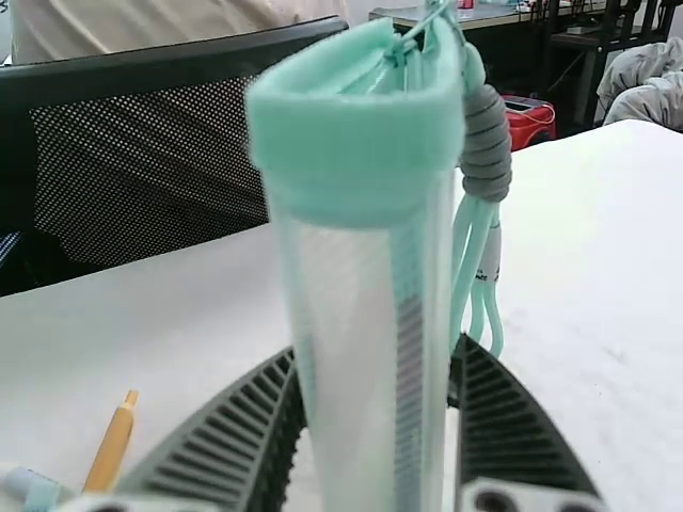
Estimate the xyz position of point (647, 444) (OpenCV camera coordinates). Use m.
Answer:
(0.151, 0.093, 0.238)

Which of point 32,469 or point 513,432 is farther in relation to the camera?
point 32,469

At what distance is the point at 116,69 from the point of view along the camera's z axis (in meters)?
0.34

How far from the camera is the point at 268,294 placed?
0.36 meters

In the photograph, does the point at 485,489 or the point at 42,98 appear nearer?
the point at 485,489

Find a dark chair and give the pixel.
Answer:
(118, 149)

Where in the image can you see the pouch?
(368, 277)

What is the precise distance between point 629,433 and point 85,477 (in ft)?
0.91

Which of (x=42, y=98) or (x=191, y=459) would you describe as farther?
(x=42, y=98)

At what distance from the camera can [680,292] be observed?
1.078 feet

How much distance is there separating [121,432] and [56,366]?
0.09 metres

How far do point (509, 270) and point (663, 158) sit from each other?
28.1cm

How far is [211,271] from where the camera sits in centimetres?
39.3

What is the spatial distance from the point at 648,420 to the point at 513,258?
0.15 meters

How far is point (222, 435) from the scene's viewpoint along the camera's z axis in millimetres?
93

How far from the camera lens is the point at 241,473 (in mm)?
85

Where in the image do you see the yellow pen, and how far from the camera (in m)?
(110, 449), 0.249 m

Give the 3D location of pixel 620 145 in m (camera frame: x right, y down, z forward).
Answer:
(0.313, -0.125, 0.543)

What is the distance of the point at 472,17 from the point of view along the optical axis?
5.578 ft

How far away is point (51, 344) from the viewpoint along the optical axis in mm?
336
